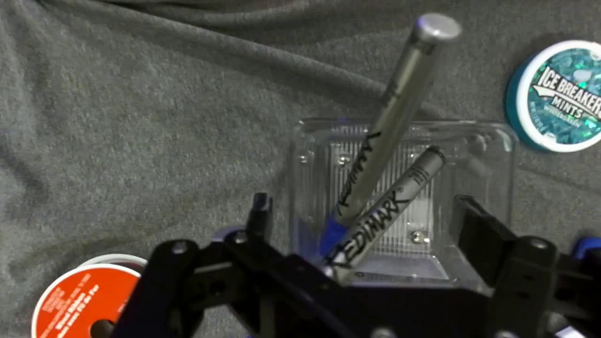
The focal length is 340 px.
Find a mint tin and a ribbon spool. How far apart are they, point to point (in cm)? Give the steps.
Mint tin: pixel (563, 96), depth ~ 24.5 cm
Ribbon spool: pixel (80, 301), depth ~ 24.9 cm
Gap in the image plane ~ 37.6 cm
Depth gap = 24.9 - 24.5 = 0.4 cm
Straight-line distance = sqrt(gap in the image plane**2 + depth gap**2) = sqrt(37.6**2 + 0.4**2) = 37.6 cm
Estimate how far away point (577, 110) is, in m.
0.25
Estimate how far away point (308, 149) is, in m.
0.26
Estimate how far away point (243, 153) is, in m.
0.26
